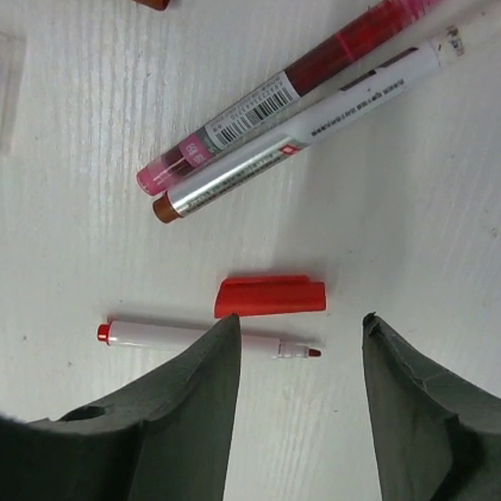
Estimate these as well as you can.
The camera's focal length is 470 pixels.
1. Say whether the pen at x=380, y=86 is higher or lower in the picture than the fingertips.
In the picture, the pen at x=380, y=86 appears higher than the fingertips.
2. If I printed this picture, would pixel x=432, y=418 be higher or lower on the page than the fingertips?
In the picture, pixel x=432, y=418 appears lower than the fingertips.
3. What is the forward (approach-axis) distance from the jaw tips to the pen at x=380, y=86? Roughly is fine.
47mm from the fingertips.
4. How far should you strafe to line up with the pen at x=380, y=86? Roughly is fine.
It's 24mm right.
